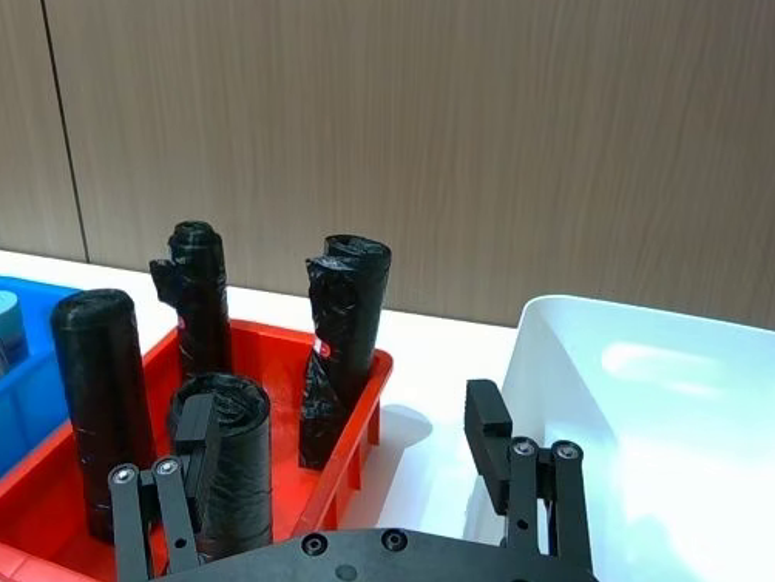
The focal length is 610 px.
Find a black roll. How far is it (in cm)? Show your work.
Pixel: (94, 334)
Edges: (71, 420), (147, 408)
Span in pixels = √((147 - 71)² + (420 - 408)²) = 77 px
Physical span ≈ 4.2 cm
Distance = focal length · physical span / span in pixels = 610 · 4.2 / 77 = 33.3 cm
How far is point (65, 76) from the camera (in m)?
0.669
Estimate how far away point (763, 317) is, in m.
0.537
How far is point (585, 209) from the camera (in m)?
0.552
